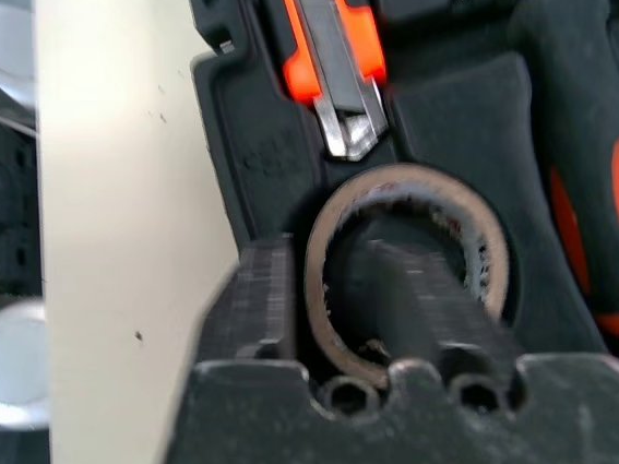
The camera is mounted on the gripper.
For pixel (430, 448) and pixel (299, 144), which is farther from the camera?
=> Pixel (299, 144) sits farther back.
Report the depth value at pixel (243, 238). Use m.
=> That's 0.110 meters.
What is the direct line distance between pixel (429, 305) and the small dark grey tape roll at (395, 180)? Use m.
=> ~0.044 meters
Looking at this photo, would you say pixel (429, 305) is nearer to the camera than pixel (587, 11)?
=> Yes.
In this picture, how far from the camera is the small dark grey tape roll at (395, 180)? Use m.
=> That's 0.106 meters.
Please report the distance between the lens and pixel (546, 316). Use m.
=> About 0.103 meters.
Please give distance of pixel (430, 448) from pixel (534, 86). Use m.
=> Straight line: 0.107 meters.
distance camera pixel (534, 86)
Use m.
=> 0.117 meters, roughly.
